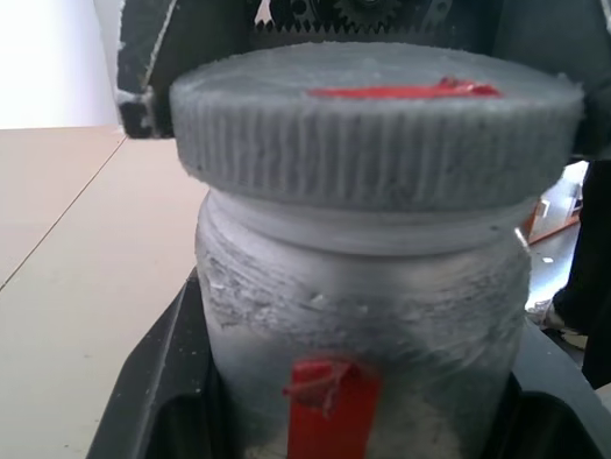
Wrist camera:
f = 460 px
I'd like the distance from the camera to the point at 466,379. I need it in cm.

Looking through the camera, the point at 466,379 is about 6 cm away.

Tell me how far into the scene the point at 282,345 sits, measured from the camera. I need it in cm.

The estimated depth of the point at 282,345 from the camera is 6 cm.

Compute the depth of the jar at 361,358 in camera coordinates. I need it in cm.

The estimated depth of the jar at 361,358 from the camera is 5 cm.

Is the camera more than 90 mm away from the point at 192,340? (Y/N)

N

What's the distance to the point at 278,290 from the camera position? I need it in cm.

The distance between the lens and the point at 278,290 is 5 cm.

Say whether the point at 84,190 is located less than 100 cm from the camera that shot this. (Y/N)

Y

